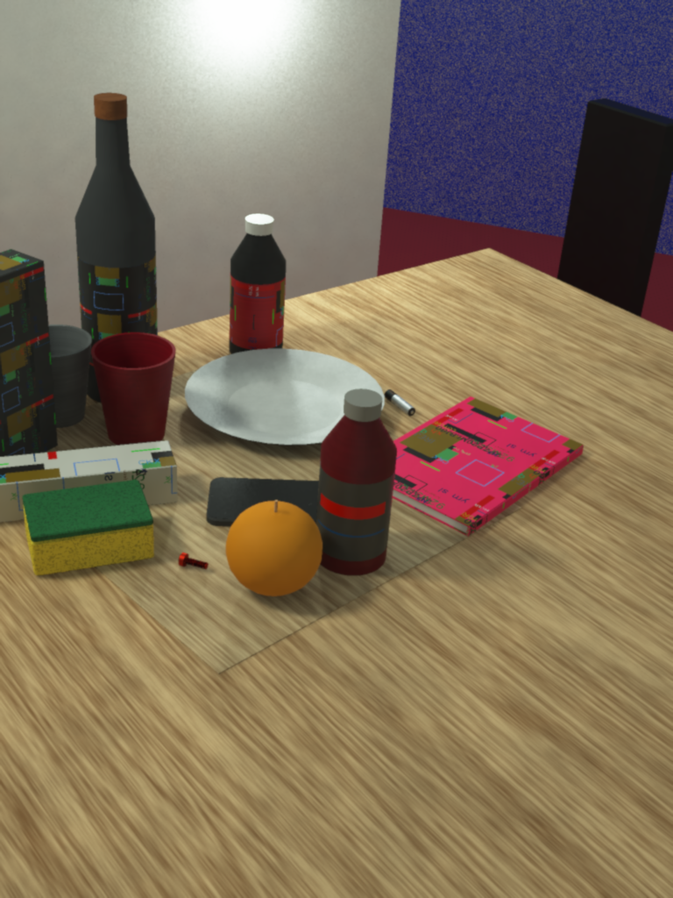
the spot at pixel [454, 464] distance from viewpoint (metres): 1.08
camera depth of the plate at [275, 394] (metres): 1.19
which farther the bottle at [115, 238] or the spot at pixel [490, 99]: spot at pixel [490, 99]
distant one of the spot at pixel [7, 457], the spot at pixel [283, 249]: spot at pixel [283, 249]
